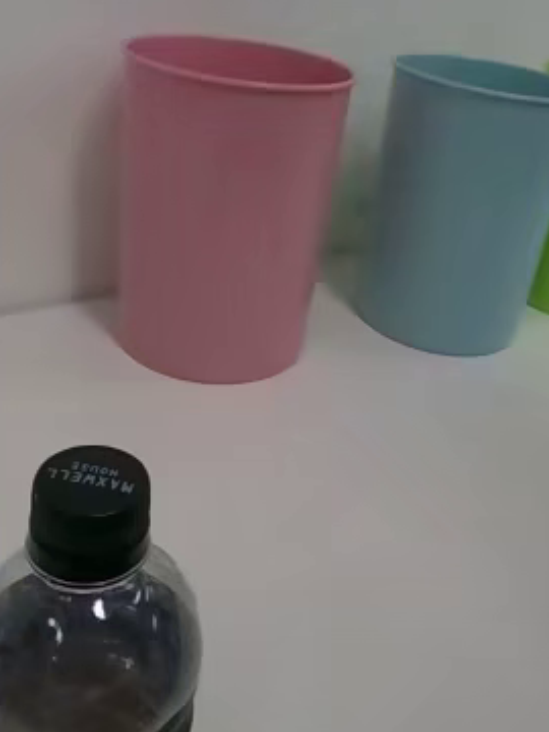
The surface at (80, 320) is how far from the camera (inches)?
25.0
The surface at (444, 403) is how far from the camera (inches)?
23.4
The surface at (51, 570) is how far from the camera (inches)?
8.2
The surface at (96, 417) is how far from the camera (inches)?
20.9
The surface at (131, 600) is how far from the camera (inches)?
8.7
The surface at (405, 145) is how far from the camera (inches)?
23.8
